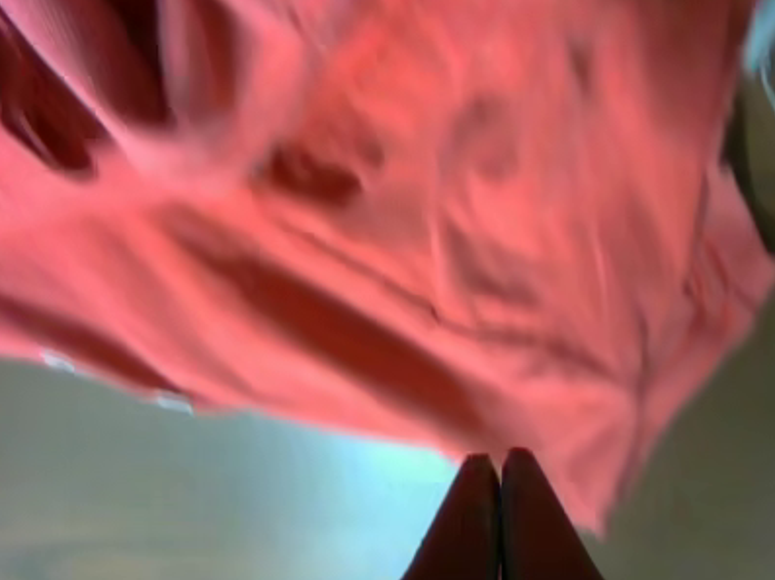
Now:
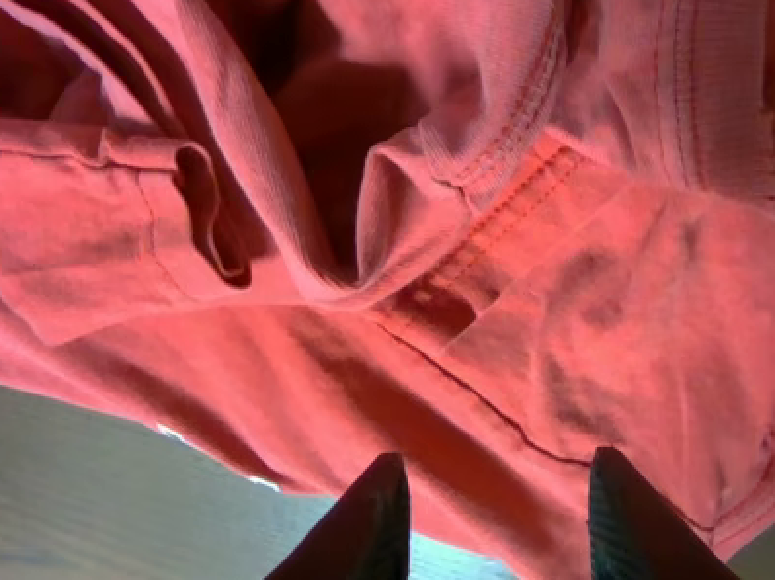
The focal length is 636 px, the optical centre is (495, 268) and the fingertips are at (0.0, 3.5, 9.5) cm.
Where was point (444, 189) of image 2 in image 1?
[270, 12]
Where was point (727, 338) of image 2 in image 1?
[635, 177]
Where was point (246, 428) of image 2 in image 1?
[143, 347]
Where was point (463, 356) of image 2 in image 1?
[359, 236]
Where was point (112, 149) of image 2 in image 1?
out of view
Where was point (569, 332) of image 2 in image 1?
[467, 193]
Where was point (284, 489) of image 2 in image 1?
[197, 409]
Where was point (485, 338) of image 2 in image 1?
[379, 214]
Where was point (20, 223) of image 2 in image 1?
out of view
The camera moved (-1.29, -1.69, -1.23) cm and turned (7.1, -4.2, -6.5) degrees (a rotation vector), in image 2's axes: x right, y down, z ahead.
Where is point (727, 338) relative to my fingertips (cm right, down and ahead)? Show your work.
Match in image 1: (635, 177)
Lens distortion: small
Without the rotation = (635, 177) rotated by (-7.1, 4.2, 6.5) degrees = (688, 275)
Parallax in y = 275 - 338 = -63 px
Pixels from centre = 275 - 268 = 7 px
Depth = (focal length * move down - pixels from centre * move ahead) / parallax = (636 * (-1.69) - 7 * (-1.23)) / (-63) = (-1074.84 - (-8.61)) / (-63) = -1066.23 / (-63) = 16.9 cm
Right of the camera = (x - centre x) * depth / focal length = (727 - 495) * 16.9 / 636 = 6.2 cm
Down from the camera = (y - centre y) * depth / focal length = (338 - 268) * 16.9 / 636 = 1.9 cm
Offset = (right, down, depth) - fingertips = (6.2, 1.9, 16.9) - (0.0, 3.5, 9.5) = (6.2, -1.6, 7.4) cm
Between the fingers? no
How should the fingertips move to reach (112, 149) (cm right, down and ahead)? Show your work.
Match in image 1: out of view, so can't triangulate
Depth ~ 16.5 cm
Right of the camera ~ -10.1 cm
Down from the camera ~ -3.1 cm
Offset = (right, down, depth) - fingertips = (-10.1, -3.1, 16.5) - (0.0, 3.5, 9.5) = (-10.1, -6.6, 7.0) cm
Between the fingers? no
